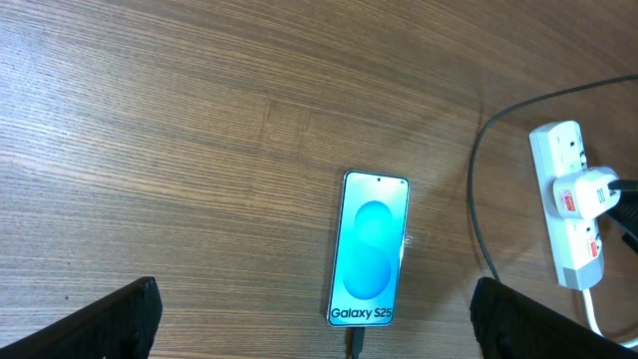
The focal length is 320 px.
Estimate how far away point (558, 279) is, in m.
0.410
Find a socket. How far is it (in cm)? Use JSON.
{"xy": [556, 138], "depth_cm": 36.8}
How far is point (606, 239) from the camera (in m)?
0.442
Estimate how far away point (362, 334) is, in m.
0.316
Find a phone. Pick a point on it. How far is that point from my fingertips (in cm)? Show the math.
Where the fingertips would meet: pixel (316, 295), depth ≈ 9.5 cm
Phone: pixel (371, 229), depth ≈ 31.0 cm
Forward = object depth - fingertip depth = 31.0 - 9.5 = 21.5 cm
Right of the fingertips ≈ 5.1 cm
Down from the fingertips ≈ 1.3 cm
Distance = √(forward² + right² + down²) = √(21.5² + 5.1² + 1.3²) = 22.1 cm
